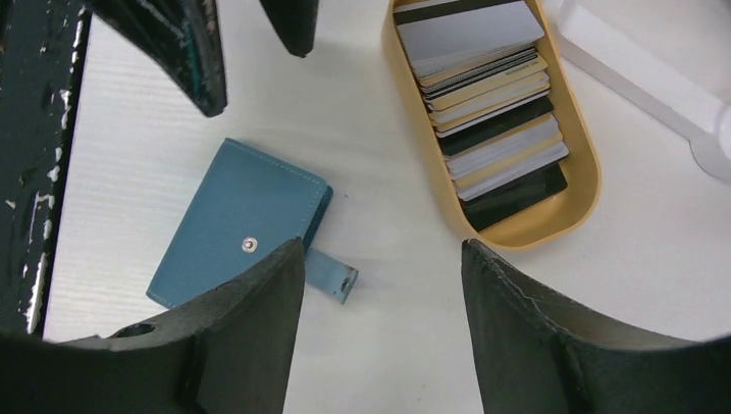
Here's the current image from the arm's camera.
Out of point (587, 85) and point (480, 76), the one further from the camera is point (587, 85).
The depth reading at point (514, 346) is 9 cm.
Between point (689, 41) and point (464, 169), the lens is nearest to point (464, 169).
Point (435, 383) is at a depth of 30 cm.
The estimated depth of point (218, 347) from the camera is 8 cm.
